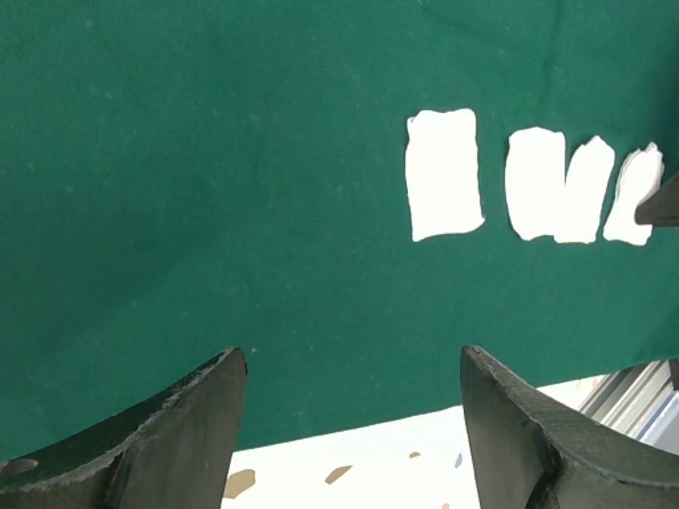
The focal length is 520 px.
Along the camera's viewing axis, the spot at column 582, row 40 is 32.8 cm out.
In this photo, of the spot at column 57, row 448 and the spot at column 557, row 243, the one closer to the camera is the spot at column 57, row 448.
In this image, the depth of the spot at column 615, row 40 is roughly 34.4 cm.
